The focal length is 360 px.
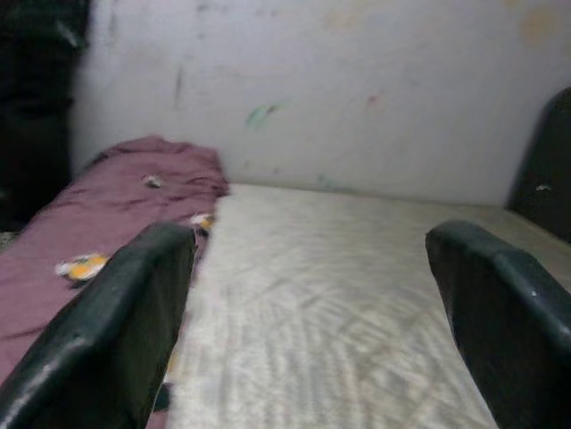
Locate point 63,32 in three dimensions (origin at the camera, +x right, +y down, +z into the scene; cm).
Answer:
(-68.3, -54.6, 111.1)

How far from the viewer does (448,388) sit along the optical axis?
610mm

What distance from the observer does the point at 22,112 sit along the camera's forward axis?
939mm

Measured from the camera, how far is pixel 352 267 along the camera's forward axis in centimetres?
91.2

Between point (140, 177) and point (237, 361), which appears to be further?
point (140, 177)

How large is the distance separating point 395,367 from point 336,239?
17.67 inches

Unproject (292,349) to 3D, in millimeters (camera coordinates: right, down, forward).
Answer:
(10, 244, 637)

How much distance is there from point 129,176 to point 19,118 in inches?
12.10

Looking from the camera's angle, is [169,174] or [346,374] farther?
[169,174]

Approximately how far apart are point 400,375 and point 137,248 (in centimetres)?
65.0

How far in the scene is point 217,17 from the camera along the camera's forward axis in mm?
1185

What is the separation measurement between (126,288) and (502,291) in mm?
71

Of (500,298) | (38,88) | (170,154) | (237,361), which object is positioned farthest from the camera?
(170,154)

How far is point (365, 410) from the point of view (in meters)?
0.546

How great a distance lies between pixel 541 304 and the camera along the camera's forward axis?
0.063 meters

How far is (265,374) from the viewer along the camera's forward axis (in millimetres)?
583

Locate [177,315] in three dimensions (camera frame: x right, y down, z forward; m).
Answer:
(-0.028, 0.027, 0.092)

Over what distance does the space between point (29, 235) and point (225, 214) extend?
488 millimetres

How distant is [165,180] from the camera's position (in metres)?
1.142

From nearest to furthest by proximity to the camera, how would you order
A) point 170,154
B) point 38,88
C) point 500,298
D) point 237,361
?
point 500,298, point 237,361, point 38,88, point 170,154

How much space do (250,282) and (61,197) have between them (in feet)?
2.031

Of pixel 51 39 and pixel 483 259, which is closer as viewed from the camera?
pixel 483 259

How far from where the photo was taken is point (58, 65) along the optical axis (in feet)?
3.360
